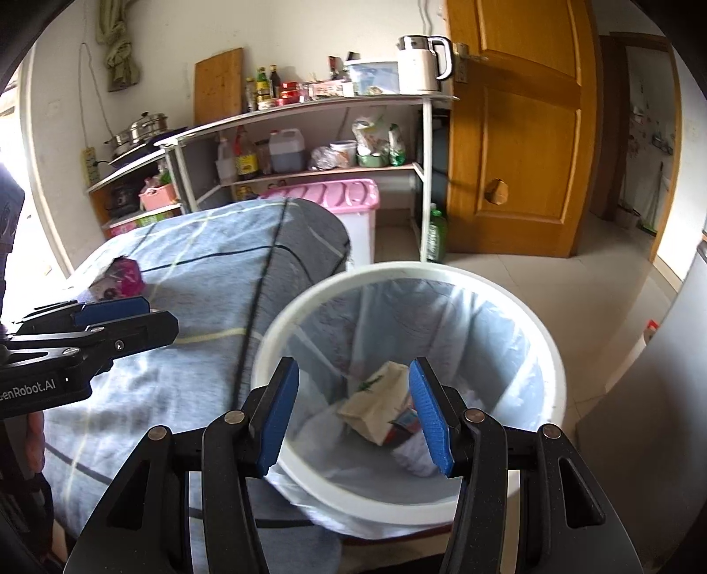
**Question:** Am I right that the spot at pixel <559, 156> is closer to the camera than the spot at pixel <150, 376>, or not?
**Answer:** No.

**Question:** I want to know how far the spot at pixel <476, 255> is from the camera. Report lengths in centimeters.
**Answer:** 120.2

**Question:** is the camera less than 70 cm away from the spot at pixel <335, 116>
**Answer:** No.

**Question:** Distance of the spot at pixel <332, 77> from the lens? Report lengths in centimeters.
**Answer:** 98.5

